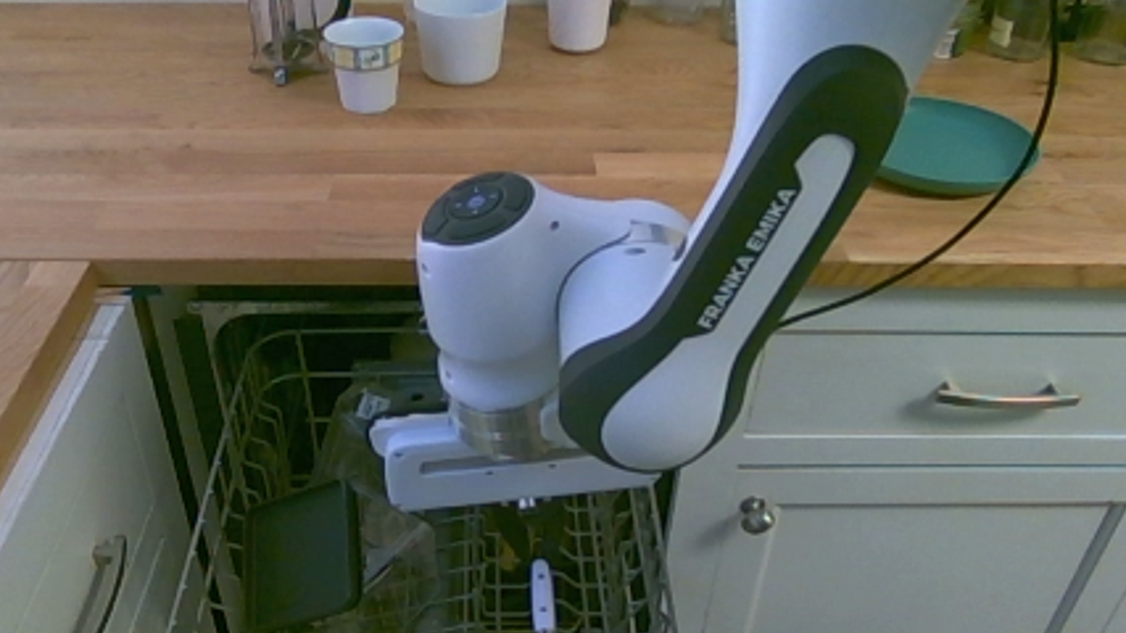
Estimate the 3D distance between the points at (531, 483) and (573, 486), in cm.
3.1
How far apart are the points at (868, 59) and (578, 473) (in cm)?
36.4
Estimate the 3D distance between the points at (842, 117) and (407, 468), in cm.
39.0
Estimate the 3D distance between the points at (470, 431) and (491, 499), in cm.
9.6
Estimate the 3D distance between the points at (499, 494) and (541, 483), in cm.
3.2
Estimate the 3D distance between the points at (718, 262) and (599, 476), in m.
0.27
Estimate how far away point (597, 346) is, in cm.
56.5
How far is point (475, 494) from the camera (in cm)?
76.3
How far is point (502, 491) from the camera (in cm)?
76.1
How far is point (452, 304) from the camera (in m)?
0.62
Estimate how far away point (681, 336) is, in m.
0.53
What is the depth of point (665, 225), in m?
0.63
